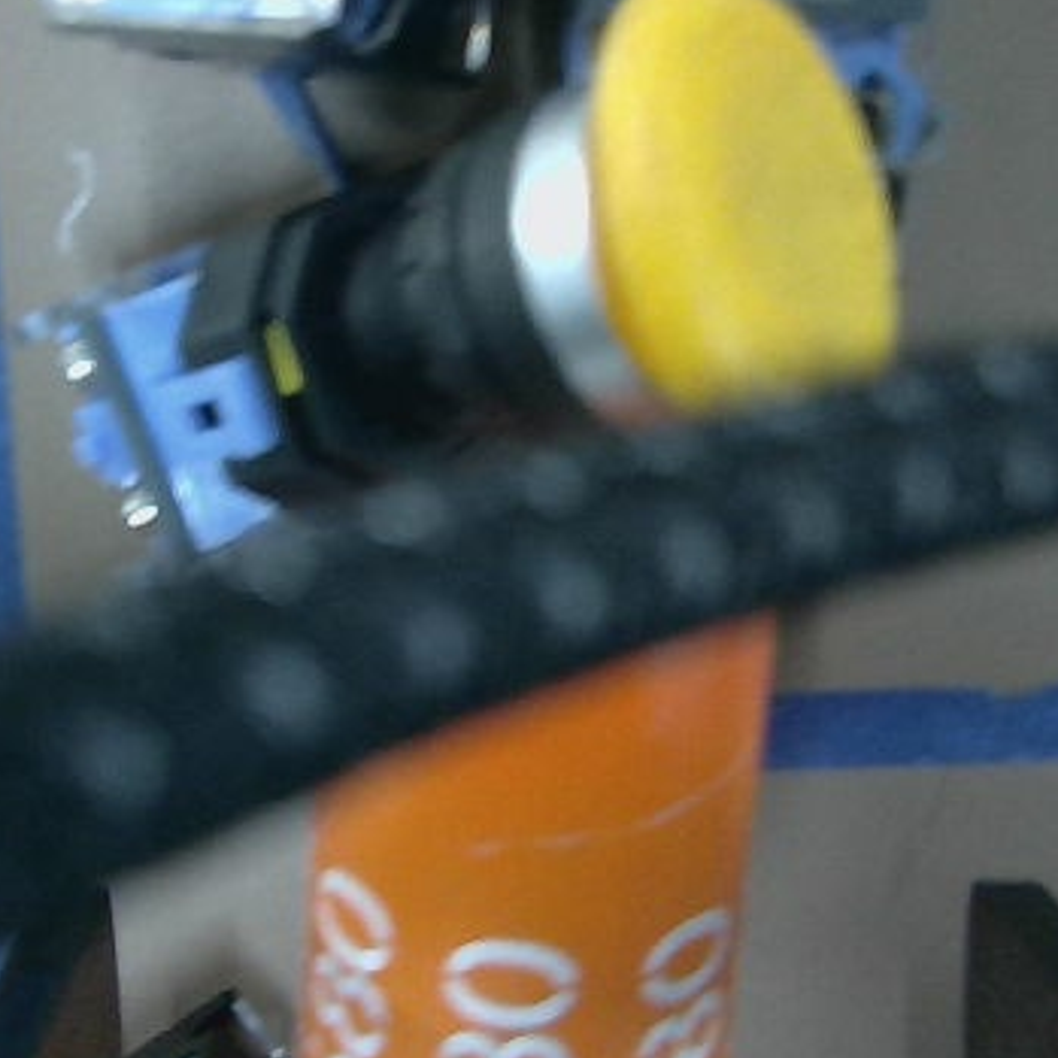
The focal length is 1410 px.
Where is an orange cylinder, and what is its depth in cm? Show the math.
Position in the image: (529, 868)
Edges: (316, 862), (739, 897)
Span in the image = √((739 − 316)² + (897 − 862)²) = 424 px
Physical span ≈ 4.1 cm
Distance from the camera = focal length × physical span ÷ span in the image = 1410 × 4.1 ÷ 424 = 13.6 cm
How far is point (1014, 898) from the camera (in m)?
0.138
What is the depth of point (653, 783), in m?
0.126
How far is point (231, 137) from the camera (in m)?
0.162
